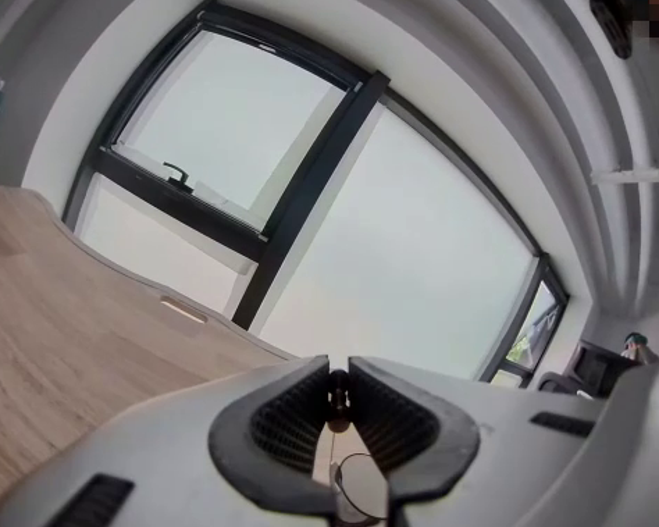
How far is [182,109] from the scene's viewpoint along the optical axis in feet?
2.105

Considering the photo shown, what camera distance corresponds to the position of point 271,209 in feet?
2.639

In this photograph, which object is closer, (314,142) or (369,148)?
(314,142)

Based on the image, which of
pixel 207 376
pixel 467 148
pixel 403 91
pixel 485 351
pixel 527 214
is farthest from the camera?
pixel 485 351

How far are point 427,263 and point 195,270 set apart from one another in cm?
105.7

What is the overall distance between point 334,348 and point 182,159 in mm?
1061

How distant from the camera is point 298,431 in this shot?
70 millimetres

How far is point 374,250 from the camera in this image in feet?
3.039

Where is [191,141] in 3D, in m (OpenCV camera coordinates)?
(-0.561, -0.486, 0.683)

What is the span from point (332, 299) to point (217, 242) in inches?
20.88

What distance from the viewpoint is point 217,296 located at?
31.52 inches

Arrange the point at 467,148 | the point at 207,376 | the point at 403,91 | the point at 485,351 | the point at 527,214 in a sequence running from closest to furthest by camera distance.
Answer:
the point at 207,376 < the point at 403,91 < the point at 467,148 < the point at 527,214 < the point at 485,351

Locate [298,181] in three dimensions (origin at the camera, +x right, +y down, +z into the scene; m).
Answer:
(-0.114, -0.295, 0.719)

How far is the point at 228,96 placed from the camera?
0.672 m

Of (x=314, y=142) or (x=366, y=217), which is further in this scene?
(x=366, y=217)

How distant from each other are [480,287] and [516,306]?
481 mm

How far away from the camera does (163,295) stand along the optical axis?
411 millimetres

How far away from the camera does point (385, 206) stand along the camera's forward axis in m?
0.901

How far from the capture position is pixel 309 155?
713 millimetres

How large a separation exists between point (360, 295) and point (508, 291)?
44.16 inches

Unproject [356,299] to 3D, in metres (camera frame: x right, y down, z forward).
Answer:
(0.123, 0.166, 0.947)

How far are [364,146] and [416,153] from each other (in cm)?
26.8

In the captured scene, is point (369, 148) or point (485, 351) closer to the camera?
point (369, 148)
